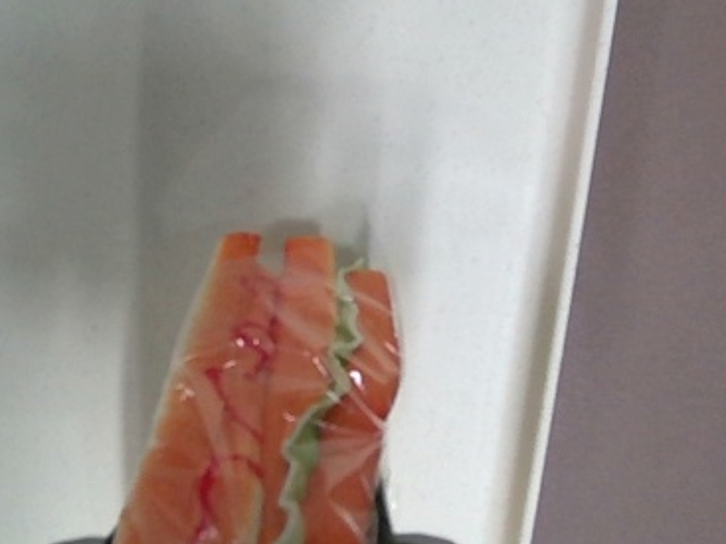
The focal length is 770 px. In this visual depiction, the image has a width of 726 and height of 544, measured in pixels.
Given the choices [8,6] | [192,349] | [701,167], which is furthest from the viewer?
[701,167]

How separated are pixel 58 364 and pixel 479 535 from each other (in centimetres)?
13.2

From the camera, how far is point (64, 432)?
0.707ft

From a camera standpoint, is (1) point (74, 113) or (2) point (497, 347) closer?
(1) point (74, 113)

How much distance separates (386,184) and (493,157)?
0.030 metres

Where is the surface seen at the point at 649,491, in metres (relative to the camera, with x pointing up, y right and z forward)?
(-0.065, 0.085, 0.233)

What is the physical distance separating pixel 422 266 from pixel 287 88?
0.061 m

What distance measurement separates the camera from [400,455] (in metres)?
0.224

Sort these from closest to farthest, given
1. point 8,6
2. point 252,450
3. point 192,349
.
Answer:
point 252,450 → point 192,349 → point 8,6

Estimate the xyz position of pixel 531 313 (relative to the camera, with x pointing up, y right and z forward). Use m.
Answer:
(-0.011, 0.047, 0.219)

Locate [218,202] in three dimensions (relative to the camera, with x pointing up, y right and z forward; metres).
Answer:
(0.019, -0.040, 0.206)

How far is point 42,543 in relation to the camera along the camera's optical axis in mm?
221

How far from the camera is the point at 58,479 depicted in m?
0.218

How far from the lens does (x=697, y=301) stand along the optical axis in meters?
0.223

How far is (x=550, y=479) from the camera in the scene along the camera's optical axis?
0.230 metres

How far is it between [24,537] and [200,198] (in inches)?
4.44

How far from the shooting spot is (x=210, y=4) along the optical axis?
0.643 ft

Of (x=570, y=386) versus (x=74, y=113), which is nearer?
(x=74, y=113)

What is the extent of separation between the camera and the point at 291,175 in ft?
0.677

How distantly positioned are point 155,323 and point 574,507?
134mm

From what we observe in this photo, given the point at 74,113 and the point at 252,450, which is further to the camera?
the point at 74,113

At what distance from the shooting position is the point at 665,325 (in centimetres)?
22.4

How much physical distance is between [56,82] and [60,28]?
0.046 ft
